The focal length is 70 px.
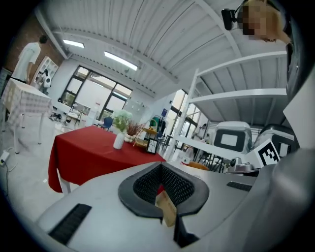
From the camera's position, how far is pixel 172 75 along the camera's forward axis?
7.125 ft

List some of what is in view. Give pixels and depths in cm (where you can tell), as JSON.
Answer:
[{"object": "vase", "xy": [119, 141], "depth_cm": 47.7}, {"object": "desk", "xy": [83, 152]}]

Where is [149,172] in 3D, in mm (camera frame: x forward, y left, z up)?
(78, 11, -55)

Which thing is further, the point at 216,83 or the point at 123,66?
the point at 123,66

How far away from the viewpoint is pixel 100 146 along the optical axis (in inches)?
15.08

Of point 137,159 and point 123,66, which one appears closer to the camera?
point 137,159

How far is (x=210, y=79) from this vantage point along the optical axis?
0.760m

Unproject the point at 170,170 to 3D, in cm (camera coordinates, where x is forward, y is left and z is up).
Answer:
(8.5, -1.4, -5.7)

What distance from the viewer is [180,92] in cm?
488.0

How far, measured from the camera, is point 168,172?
86 mm

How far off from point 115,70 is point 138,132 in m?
3.889

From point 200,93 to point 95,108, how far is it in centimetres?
600.3

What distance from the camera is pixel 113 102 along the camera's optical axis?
3338mm

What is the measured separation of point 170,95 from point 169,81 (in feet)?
6.204

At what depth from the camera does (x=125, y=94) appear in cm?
352.6

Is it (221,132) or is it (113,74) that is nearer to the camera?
(221,132)

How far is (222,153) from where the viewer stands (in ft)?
1.171

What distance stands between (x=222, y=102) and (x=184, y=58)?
5.619 ft
